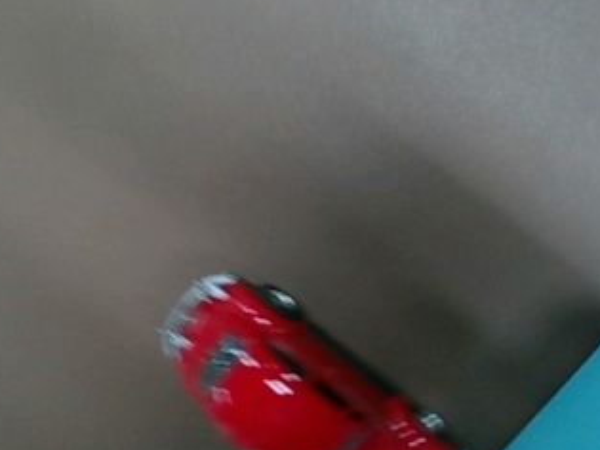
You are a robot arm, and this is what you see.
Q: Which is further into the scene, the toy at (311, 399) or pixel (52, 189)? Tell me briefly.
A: Pixel (52, 189) is farther.
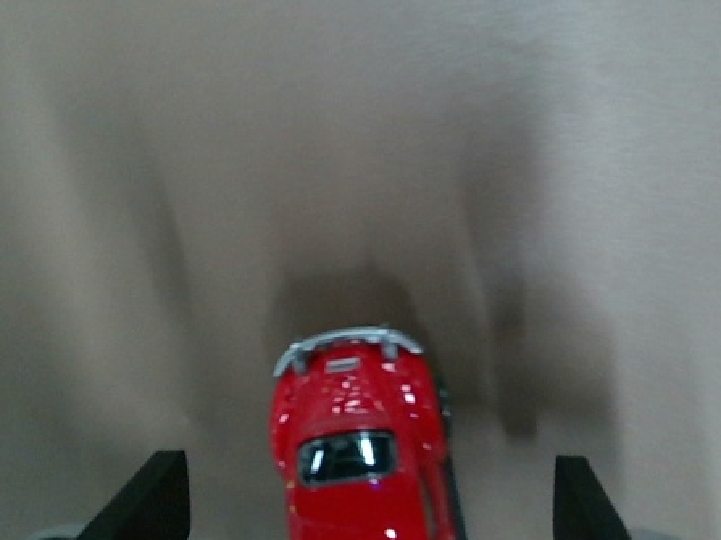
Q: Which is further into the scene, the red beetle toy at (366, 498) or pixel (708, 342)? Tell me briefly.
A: Pixel (708, 342) is farther.
